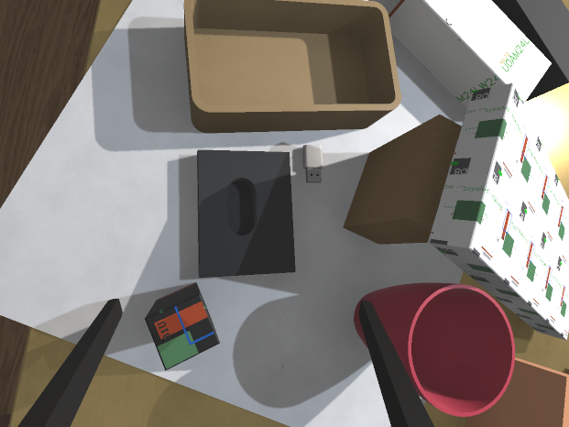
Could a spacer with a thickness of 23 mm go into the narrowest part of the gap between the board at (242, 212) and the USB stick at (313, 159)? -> nope
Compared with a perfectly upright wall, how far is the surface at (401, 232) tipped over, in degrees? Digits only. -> 0
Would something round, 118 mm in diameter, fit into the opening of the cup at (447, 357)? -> nope
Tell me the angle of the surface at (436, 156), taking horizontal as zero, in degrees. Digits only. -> 0
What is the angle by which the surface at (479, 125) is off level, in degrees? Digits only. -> 64
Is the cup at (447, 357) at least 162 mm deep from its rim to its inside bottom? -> nope
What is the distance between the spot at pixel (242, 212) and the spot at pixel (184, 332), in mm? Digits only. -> 108
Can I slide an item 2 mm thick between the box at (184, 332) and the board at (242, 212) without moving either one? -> yep
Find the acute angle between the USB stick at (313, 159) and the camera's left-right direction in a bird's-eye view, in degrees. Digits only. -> 88
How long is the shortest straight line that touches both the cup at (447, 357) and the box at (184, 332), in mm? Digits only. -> 102
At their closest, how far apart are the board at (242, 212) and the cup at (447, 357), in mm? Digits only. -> 58
